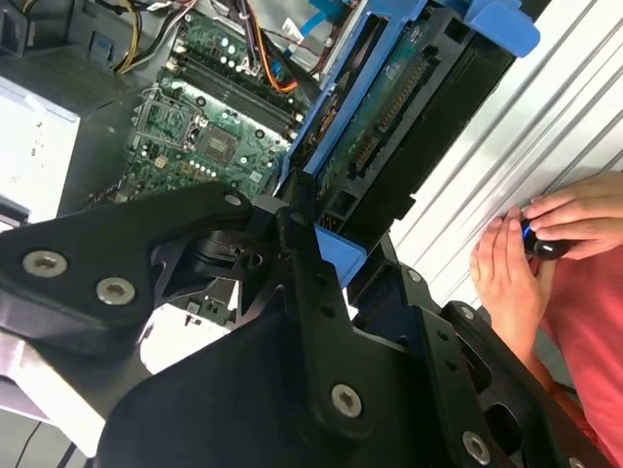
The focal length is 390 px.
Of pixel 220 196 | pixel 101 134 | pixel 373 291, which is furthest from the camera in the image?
pixel 101 134

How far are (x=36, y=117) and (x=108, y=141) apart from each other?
0.287 feet

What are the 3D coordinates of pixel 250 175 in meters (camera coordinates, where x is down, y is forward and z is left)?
(-0.071, 0.487, 0.075)

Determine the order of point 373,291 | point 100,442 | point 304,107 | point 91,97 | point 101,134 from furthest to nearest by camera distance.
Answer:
point 304,107 → point 101,134 → point 91,97 → point 373,291 → point 100,442

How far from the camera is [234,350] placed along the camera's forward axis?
7.4 cm

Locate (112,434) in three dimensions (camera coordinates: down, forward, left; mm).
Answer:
(28, 53, 27)

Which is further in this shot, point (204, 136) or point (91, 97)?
point (204, 136)

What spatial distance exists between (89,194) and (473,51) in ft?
1.404

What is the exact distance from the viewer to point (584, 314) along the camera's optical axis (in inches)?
23.97

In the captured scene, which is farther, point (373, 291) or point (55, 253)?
point (373, 291)

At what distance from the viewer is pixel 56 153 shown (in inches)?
12.98

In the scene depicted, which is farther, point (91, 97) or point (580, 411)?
point (580, 411)

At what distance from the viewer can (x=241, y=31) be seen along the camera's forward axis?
408 millimetres

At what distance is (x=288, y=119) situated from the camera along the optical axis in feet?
1.448

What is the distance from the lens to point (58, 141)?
0.325m

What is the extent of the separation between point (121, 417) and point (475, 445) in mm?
61

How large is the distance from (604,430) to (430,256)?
0.364m

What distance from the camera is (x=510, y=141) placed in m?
0.469

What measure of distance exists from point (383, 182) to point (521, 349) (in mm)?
561

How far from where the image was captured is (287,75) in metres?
0.399

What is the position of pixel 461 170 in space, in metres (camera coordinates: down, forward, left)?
(-0.078, 0.490, -0.193)

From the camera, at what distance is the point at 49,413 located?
67 mm

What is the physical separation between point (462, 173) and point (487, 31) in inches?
16.69
